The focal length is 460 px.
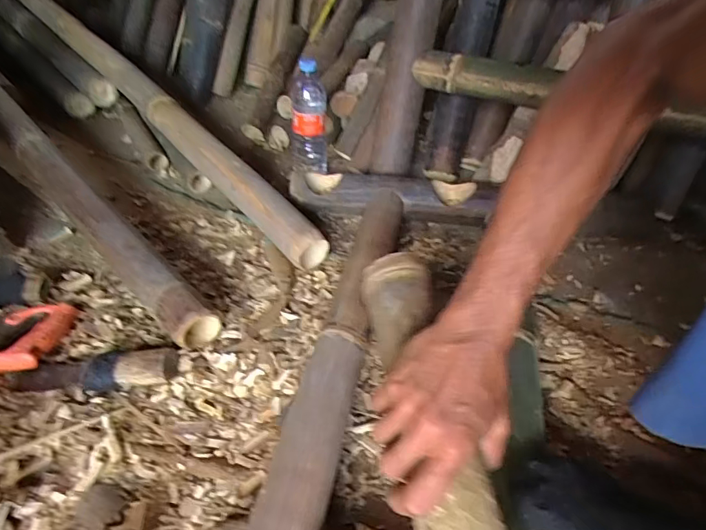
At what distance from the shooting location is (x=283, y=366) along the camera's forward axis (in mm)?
609

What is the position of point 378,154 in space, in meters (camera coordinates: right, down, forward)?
(0.047, -0.206, 0.860)

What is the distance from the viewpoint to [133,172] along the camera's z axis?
3.317ft

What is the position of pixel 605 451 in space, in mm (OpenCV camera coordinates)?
(283, 209, 518)

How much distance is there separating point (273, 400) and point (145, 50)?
1305mm

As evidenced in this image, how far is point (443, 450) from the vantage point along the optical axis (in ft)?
1.073

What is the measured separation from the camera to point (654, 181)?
769 mm

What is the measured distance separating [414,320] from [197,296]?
1.195 feet

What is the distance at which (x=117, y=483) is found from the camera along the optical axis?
1.664ft

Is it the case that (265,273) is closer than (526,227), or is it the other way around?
(526,227)

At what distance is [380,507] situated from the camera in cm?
48.1

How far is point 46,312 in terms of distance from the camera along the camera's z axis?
2.193ft

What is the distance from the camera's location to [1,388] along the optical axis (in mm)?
594

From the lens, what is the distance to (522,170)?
0.361m

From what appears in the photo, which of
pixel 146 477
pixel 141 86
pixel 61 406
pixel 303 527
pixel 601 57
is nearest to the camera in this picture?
pixel 601 57

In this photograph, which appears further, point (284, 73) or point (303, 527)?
point (284, 73)

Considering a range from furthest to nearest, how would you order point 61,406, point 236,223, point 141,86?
point 141,86 > point 236,223 > point 61,406

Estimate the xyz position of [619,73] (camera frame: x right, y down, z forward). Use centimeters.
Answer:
(18.7, -13.5, 32.5)

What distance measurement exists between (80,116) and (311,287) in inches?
36.59

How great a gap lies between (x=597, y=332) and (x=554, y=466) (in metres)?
0.286

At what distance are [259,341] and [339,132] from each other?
63.5cm

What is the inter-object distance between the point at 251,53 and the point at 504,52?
2.424ft

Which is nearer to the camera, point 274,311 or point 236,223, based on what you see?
point 274,311
